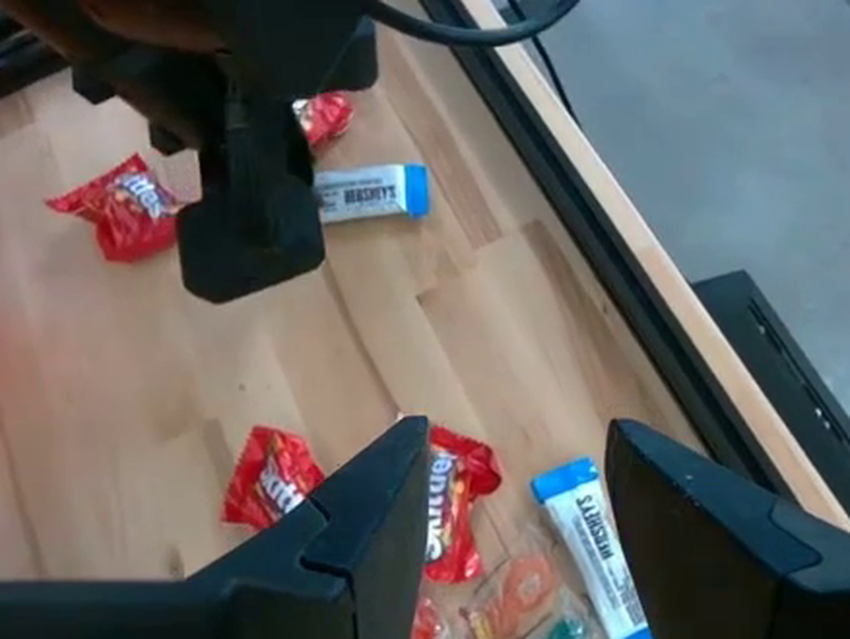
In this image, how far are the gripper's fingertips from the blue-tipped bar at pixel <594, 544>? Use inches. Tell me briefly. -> Estimated at 8.4 inches.
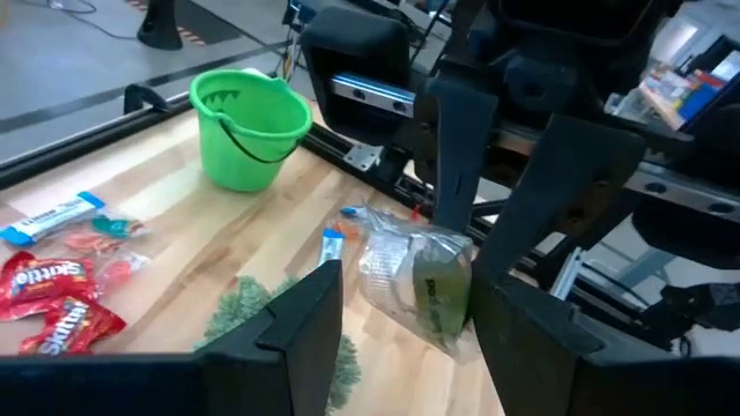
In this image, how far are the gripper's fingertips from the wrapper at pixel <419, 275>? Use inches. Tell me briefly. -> Estimated at 0.3 inches.
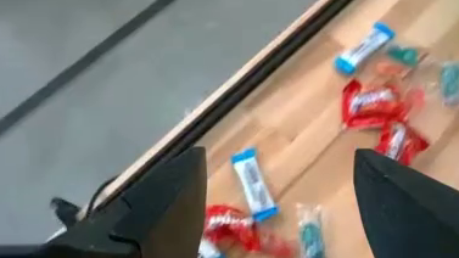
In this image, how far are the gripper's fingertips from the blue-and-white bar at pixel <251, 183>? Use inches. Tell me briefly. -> Estimated at 15.7 inches.
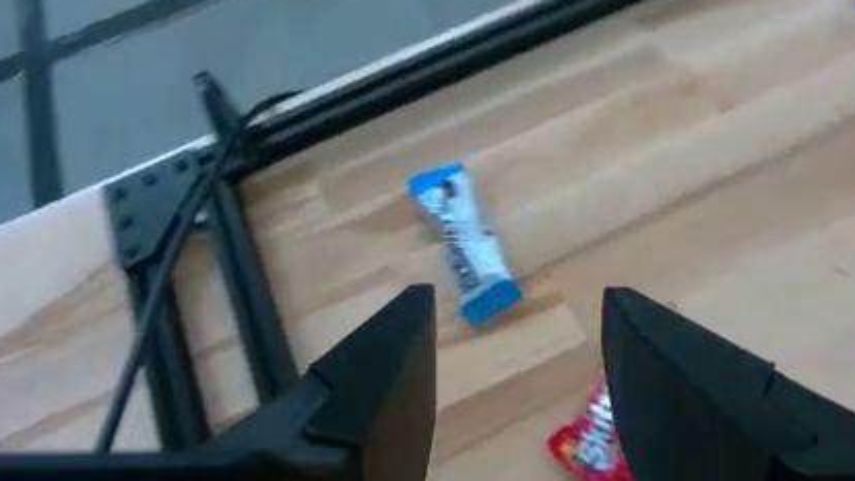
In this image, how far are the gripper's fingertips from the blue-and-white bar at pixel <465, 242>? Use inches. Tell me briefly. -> Estimated at 10.1 inches.
